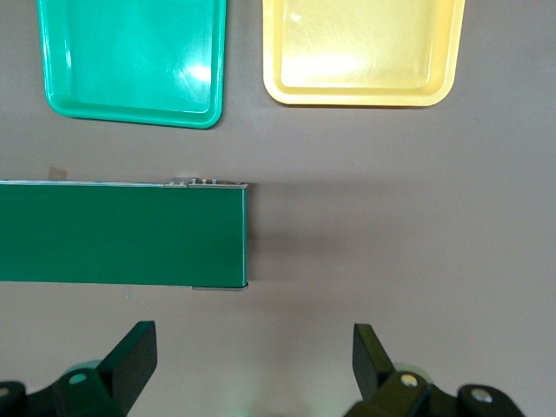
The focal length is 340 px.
> my fingertips and the long dark green belt at pixel (122, 233): how far apart? Give it in centimetres. No need to be exact.
38
> Quick one: is the yellow tray at pixel (360, 52) leftward of the tool tip? Yes or no?
no
> if the hand moves 20 cm straight ahead, does it still fall short of the yellow tray at pixel (360, 52)
Yes or no?
yes
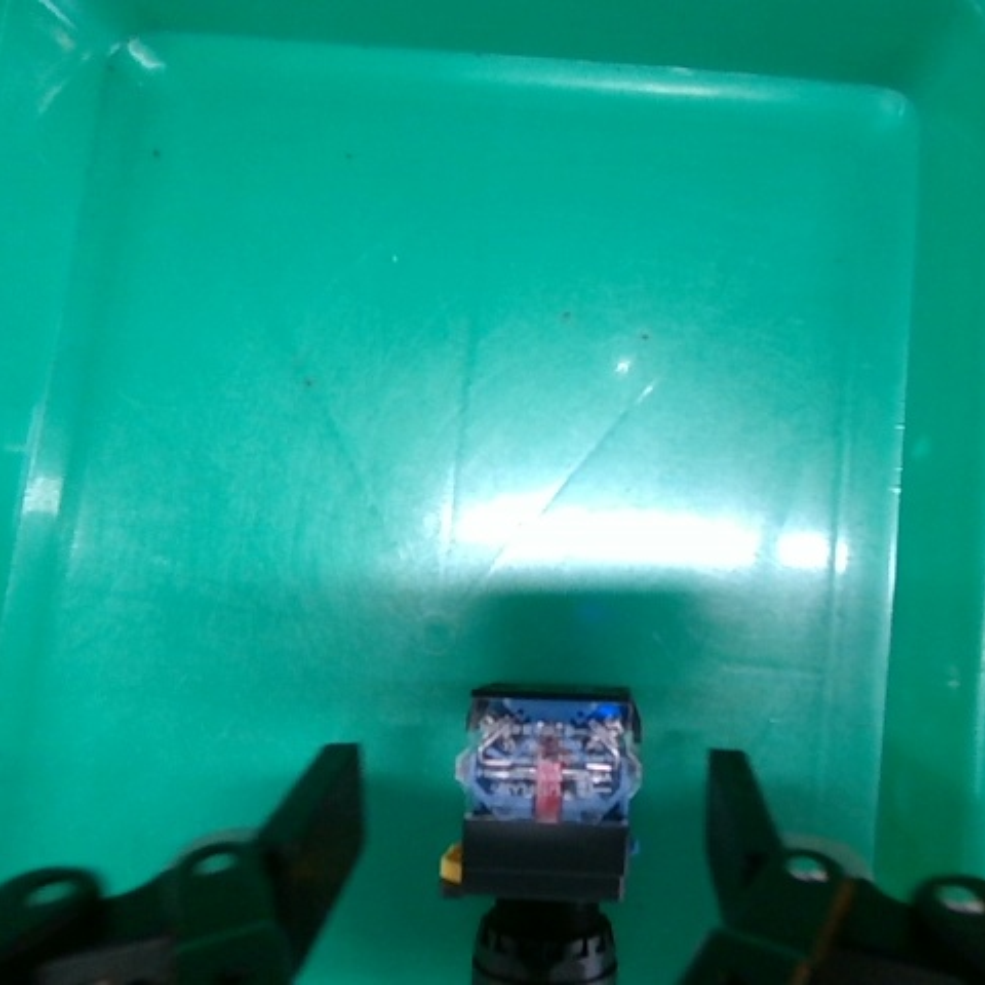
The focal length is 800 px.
> my fingertips and the black button at pixel (546, 793): how far apart? Give it in centimetres. No need to be exact.
1
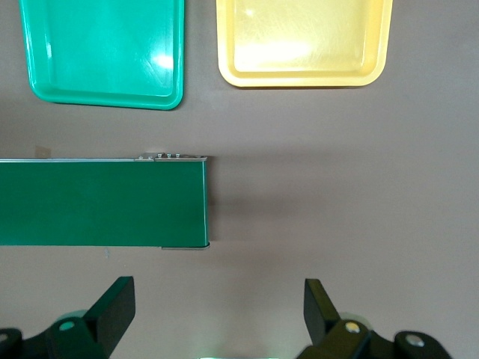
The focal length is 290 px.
> my fingertips and the yellow tray at pixel (304, 41): how far apart? Give it in centimetres. No need to be exact.
44
